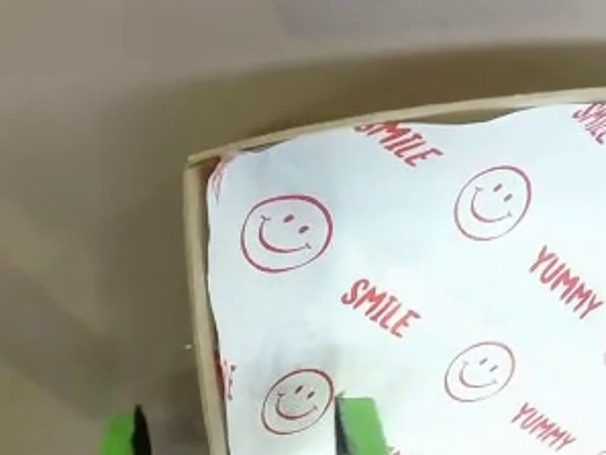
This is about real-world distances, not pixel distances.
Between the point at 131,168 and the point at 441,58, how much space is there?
2.50 inches

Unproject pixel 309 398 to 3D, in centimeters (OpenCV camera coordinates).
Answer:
(0.2, 3.9, 16.4)

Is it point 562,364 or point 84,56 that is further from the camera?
point 562,364

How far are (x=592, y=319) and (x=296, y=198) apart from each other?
3.31 inches

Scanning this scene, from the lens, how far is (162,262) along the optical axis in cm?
14.7

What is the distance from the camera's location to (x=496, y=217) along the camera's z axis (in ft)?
0.51

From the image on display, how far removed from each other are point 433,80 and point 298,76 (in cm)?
2.7

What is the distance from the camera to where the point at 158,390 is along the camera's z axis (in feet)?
0.53

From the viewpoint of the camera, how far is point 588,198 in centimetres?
15.8

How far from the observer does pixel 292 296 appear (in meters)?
0.15

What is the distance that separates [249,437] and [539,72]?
0.328 feet

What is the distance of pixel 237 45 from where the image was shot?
0.433 ft

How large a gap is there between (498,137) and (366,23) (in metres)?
0.04

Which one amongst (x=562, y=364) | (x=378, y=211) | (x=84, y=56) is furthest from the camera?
(x=562, y=364)

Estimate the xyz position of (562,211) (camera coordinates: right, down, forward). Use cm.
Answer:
(5.8, -0.4, 15.8)

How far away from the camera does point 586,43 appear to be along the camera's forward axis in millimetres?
143

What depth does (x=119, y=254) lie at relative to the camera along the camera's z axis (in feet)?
0.47

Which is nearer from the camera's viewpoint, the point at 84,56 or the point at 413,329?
the point at 84,56

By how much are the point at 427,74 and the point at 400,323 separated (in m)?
0.06

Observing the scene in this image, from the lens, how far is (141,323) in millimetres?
152

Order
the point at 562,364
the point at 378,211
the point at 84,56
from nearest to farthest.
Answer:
1. the point at 84,56
2. the point at 378,211
3. the point at 562,364

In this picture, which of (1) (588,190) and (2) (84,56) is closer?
(2) (84,56)

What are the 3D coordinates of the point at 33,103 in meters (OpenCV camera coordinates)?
(-0.050, -0.023, 0.130)
